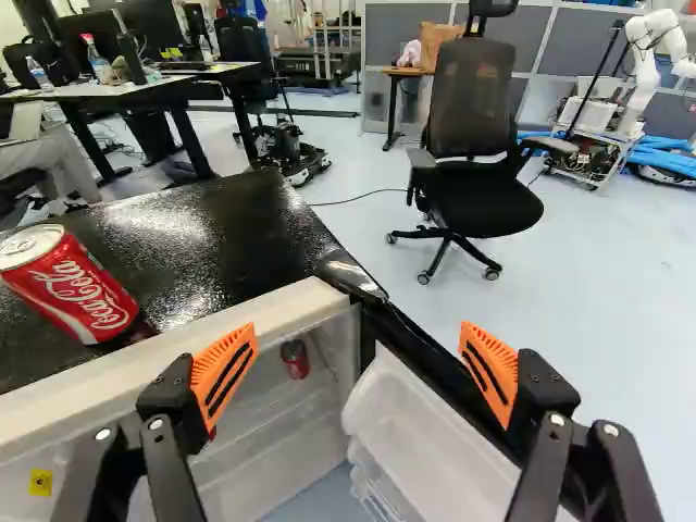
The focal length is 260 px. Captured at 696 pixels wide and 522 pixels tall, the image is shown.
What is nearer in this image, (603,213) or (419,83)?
(603,213)

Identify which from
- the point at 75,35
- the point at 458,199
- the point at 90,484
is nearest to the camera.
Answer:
the point at 90,484

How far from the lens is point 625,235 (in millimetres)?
1693

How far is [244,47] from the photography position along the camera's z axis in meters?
2.133

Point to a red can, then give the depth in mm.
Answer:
[295, 360], 544 mm

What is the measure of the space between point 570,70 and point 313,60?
4.122 m

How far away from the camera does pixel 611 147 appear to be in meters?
2.002

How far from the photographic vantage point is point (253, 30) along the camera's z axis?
2.174 m

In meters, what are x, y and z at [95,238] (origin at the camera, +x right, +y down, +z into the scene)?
(-0.369, -0.048, 0.355)

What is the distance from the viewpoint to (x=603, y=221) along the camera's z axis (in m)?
1.816

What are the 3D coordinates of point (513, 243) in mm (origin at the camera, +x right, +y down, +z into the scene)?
(991, -191, 1649)

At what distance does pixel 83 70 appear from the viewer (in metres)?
1.533

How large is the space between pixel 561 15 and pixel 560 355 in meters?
3.030

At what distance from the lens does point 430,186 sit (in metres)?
1.215

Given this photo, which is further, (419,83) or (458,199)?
(419,83)

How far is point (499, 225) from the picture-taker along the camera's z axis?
3.467 ft

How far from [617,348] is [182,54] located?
3.053 metres

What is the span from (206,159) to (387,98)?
215.9 cm
